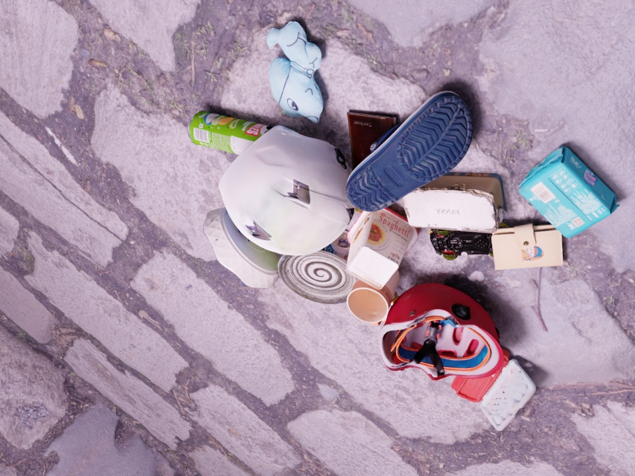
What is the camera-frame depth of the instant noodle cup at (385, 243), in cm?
112.5
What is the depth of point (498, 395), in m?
1.272
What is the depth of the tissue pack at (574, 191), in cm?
93.1
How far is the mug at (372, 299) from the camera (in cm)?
119.9
